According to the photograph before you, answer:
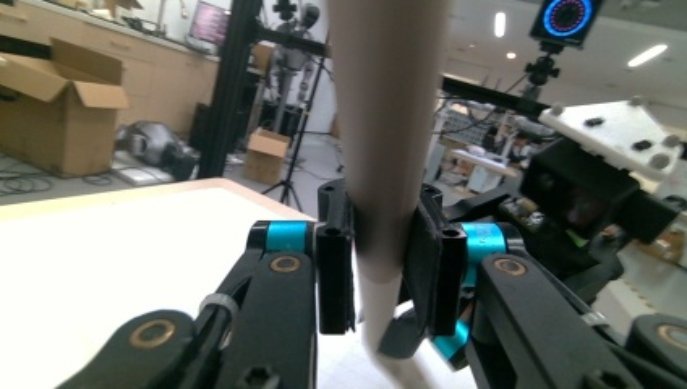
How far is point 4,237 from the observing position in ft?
1.074

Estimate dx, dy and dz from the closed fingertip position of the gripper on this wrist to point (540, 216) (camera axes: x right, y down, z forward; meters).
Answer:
(0.089, 0.004, 0.062)

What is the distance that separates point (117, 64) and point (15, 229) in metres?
1.998

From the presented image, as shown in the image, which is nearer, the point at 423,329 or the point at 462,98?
the point at 423,329

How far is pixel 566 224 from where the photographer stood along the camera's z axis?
0.547 feet

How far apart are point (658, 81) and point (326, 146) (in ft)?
13.740

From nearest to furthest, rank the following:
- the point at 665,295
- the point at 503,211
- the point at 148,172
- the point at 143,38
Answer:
the point at 503,211 → the point at 148,172 → the point at 143,38 → the point at 665,295

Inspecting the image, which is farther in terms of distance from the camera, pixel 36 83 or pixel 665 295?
pixel 665 295

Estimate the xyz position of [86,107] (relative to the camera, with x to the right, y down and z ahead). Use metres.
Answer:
(-1.339, -0.451, 1.816)

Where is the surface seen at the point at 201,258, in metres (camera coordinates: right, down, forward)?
(-0.161, 0.073, 0.397)

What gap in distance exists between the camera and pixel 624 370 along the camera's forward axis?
0.047 metres

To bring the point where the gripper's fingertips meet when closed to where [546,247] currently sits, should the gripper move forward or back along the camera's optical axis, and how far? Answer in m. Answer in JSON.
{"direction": "forward", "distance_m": 0.053}

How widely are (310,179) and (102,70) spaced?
179.2 centimetres

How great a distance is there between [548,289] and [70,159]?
7.651 ft

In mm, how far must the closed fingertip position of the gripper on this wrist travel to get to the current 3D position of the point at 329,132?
5639

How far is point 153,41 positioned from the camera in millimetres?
2614

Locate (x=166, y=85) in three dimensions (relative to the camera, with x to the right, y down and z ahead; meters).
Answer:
(-1.424, -0.876, 2.803)

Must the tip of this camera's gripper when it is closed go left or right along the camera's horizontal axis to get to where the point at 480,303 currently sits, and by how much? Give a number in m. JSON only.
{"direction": "right", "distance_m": 0.018}

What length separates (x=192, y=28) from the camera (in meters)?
3.219

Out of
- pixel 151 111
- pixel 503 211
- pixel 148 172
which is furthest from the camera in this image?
pixel 151 111

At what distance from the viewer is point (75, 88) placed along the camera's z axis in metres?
1.725

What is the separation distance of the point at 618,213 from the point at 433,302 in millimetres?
123

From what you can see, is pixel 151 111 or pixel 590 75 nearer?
pixel 151 111

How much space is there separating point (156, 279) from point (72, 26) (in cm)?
257.2

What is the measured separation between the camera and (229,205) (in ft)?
1.868

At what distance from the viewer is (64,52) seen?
2013 millimetres

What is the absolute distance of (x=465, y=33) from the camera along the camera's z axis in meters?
4.482
